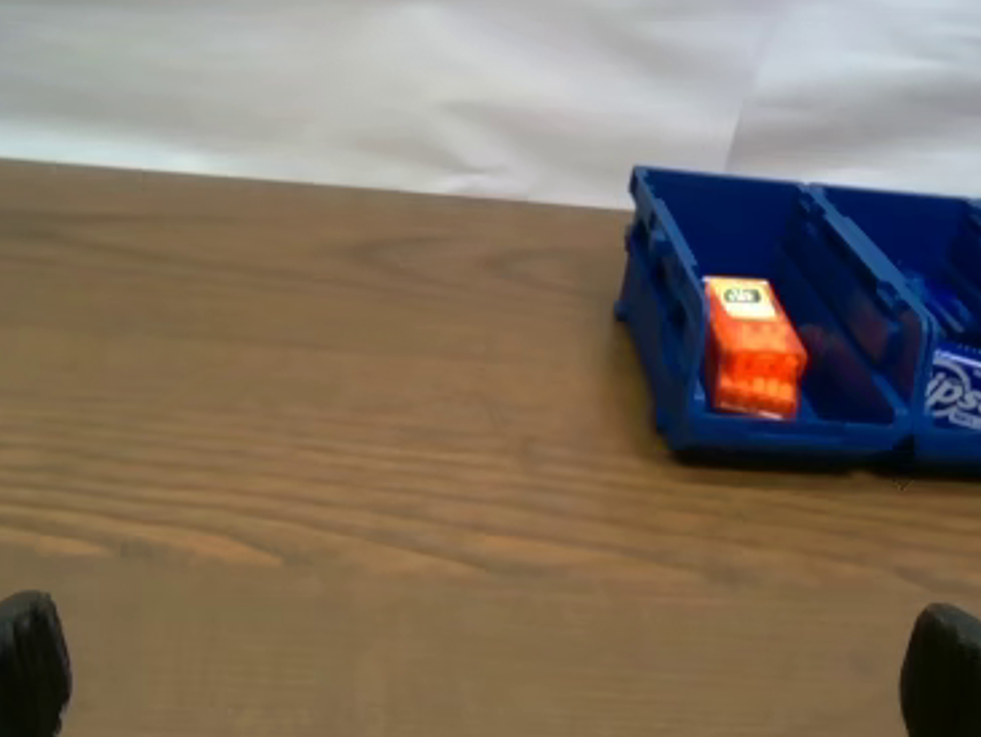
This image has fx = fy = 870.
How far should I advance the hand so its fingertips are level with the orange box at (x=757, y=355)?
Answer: About 29.2cm.
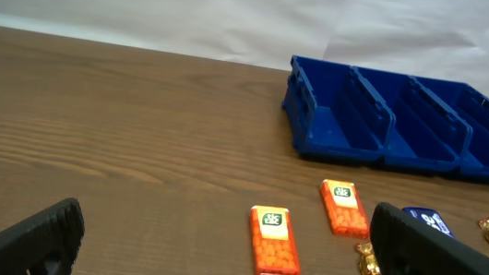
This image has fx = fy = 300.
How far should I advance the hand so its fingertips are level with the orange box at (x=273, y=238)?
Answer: About 12.0cm.
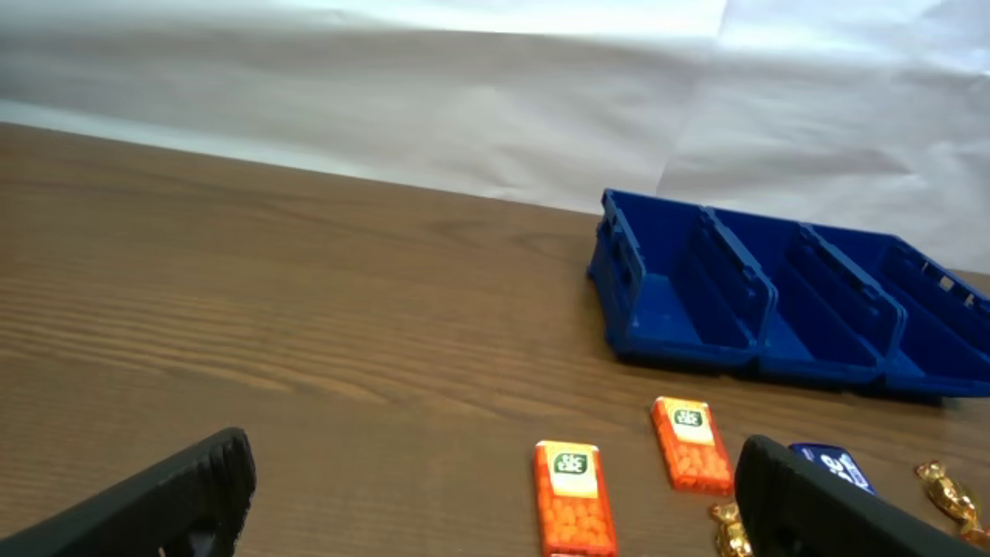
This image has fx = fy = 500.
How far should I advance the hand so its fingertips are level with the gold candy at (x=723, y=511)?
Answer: About 13.4cm.
